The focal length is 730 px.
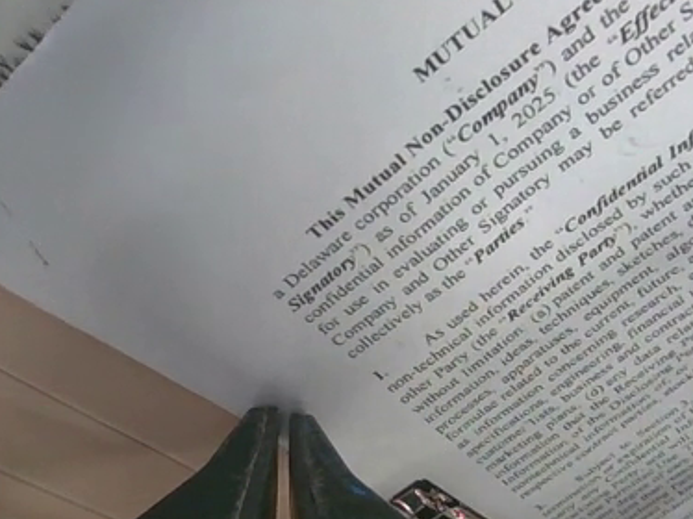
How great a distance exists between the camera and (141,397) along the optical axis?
5.28 inches

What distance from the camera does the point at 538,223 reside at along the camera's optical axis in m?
0.136

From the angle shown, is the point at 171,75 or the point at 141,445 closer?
the point at 171,75

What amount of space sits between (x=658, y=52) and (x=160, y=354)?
9.8 centimetres

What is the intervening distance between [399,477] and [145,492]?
0.058 meters

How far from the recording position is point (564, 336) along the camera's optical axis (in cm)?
15.4

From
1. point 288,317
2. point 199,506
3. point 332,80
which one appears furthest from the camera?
point 288,317

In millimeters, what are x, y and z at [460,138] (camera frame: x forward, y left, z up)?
(123, -18, 19)

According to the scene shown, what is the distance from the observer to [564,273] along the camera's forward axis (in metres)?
0.145

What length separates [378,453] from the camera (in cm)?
16.0

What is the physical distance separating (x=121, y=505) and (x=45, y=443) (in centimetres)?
2.5

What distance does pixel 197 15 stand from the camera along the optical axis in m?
0.101

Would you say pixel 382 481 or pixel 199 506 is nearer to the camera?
pixel 199 506

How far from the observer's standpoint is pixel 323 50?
10.8cm

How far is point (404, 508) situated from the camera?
17.2 cm

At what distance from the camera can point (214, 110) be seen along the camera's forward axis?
0.355 ft

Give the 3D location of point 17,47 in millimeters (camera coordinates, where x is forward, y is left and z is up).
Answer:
(97, 44, 28)

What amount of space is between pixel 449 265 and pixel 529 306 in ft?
0.071

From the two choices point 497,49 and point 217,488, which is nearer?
point 217,488

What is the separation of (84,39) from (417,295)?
73 millimetres

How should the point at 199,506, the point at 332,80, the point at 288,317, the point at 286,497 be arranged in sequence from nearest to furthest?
the point at 199,506
the point at 332,80
the point at 288,317
the point at 286,497

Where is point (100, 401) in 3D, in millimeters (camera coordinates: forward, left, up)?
(132, 46, -27)

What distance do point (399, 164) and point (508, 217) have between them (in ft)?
0.081
